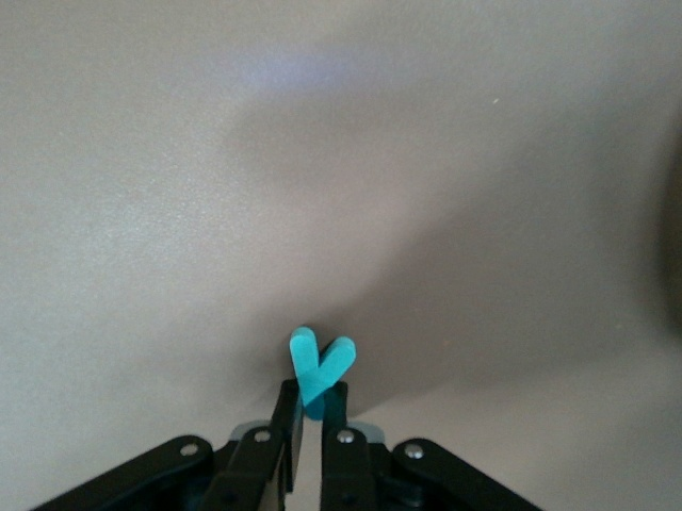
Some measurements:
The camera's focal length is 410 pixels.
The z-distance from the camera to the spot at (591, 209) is 15 centimetres.
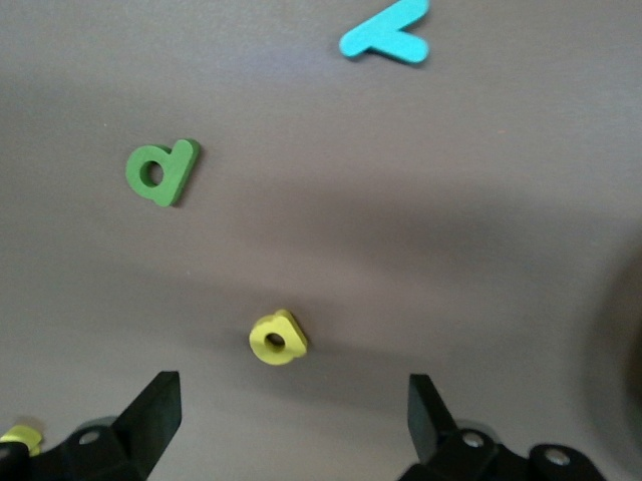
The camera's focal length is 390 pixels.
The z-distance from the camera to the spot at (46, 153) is 18 centimetres.
